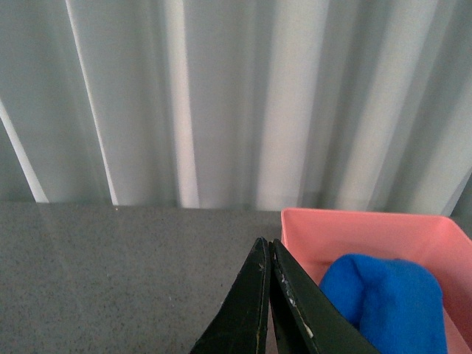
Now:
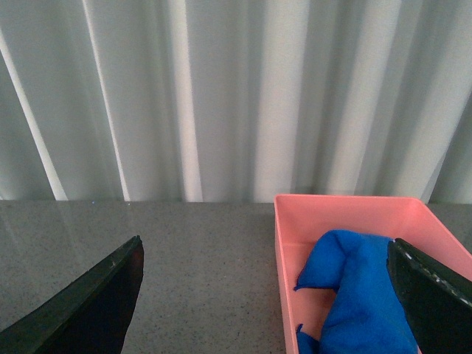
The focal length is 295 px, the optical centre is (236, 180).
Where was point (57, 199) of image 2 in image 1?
[36, 200]
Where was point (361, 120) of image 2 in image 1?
[383, 123]
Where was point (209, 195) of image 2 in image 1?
[207, 200]
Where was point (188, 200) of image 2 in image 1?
[183, 205]
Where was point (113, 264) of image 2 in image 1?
on the gripper
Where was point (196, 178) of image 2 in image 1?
[192, 183]
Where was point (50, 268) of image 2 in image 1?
[19, 288]
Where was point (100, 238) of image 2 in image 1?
[81, 250]
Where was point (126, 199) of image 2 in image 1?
[114, 203]
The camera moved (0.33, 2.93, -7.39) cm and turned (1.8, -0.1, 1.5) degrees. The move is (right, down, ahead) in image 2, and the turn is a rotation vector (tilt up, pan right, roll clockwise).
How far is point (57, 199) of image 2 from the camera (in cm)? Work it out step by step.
Match in image 1: (36, 200)
Lens distortion: small
Without the rotation = (36, 200) rotated by (-1.8, 0.1, -1.5) degrees = (37, 215)
Shift in x = 37 - 57 = -20 px
Pixels from centre = 37 - 236 = -199 px
Depth = (focal length * move right - pixels from centre * move ahead) / shift = (295 * 0.33 - (-199) * (-7.39)) / (-20) = (97.35 - 1470.61) / (-20) = -1373.26 / (-20) = 68.7 cm
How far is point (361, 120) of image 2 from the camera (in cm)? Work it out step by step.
Match in image 1: (383, 123)
Lens distortion: small
Without the rotation = (383, 123) rotated by (-1.8, 0.1, -1.5) degrees = (381, 129)
Shift in x = 381 - 361 = 20 px
Pixels from centre = 381 - 236 = 145 px
Depth = (focal length * move right - pixels from centre * move ahead) / shift = (295 * 0.33 - 145 * (-7.39)) / 20 = (97.35 - (-1071.55)) / 20 = 1168.9 / 20 = 58.4 cm
